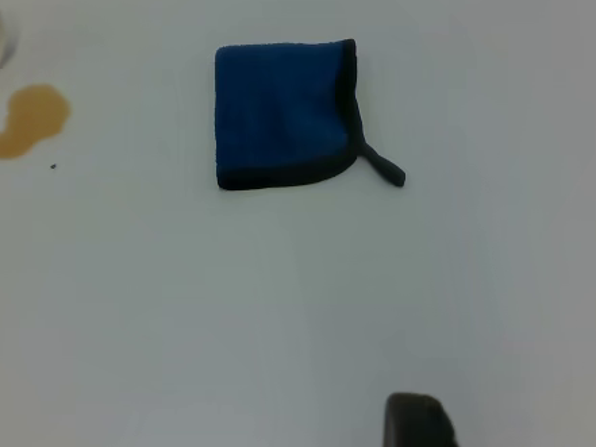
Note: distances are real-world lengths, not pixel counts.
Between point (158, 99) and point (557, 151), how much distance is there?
11.40 inches

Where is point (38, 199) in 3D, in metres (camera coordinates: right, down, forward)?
(-0.183, -0.017, 0.570)

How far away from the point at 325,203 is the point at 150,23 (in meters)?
0.22

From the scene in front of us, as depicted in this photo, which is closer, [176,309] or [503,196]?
[176,309]

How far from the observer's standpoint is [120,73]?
0.63 meters

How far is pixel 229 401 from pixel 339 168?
0.606 ft

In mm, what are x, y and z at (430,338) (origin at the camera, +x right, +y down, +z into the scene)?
(81, 71, 515)

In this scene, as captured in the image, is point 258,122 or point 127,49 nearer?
point 258,122

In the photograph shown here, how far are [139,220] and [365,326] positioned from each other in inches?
6.71

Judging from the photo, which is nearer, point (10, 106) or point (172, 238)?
point (172, 238)

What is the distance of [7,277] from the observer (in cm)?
53.8

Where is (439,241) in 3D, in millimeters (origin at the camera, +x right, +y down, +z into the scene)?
(93, 12, 551)

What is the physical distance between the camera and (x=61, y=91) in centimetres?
62.3

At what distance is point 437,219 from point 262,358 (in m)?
0.15

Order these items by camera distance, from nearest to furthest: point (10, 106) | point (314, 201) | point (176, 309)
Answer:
point (176, 309), point (314, 201), point (10, 106)

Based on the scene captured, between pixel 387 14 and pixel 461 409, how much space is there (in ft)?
1.06

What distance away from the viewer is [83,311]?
52.5cm

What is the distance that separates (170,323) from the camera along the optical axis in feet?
1.71

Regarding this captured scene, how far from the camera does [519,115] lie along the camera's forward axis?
0.61m

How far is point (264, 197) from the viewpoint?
1.870 ft

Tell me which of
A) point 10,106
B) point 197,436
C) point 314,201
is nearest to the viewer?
point 197,436

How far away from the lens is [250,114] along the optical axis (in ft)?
1.96

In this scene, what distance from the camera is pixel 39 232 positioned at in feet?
1.82
